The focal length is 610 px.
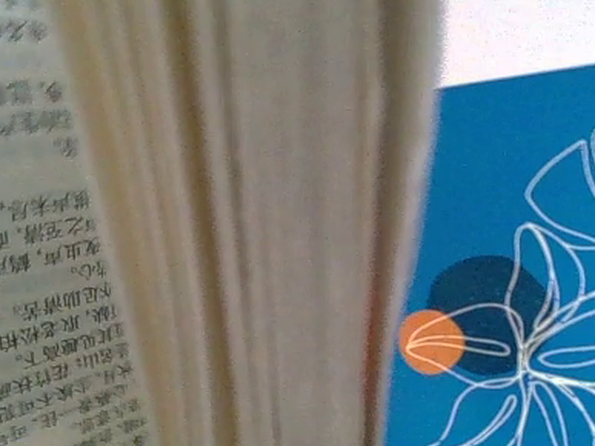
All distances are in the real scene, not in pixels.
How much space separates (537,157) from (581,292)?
0.123 m

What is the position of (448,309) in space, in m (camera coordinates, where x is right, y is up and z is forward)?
(0.139, -0.081, 0.554)

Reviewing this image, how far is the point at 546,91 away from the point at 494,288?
17.4 cm

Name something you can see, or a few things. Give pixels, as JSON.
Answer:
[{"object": "book", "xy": [265, 296]}]

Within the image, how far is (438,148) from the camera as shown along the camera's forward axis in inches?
21.69

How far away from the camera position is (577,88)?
514 mm

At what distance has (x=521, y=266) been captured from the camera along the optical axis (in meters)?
0.533

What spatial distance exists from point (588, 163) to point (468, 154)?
0.324 ft

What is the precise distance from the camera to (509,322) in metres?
0.538

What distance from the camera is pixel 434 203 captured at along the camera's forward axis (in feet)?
1.819

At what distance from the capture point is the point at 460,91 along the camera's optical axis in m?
0.543

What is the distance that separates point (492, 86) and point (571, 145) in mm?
83

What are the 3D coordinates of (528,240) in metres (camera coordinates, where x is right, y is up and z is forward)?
(0.202, -0.016, 0.531)

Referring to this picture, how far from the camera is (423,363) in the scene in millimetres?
563

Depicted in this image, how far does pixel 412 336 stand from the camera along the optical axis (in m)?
0.565
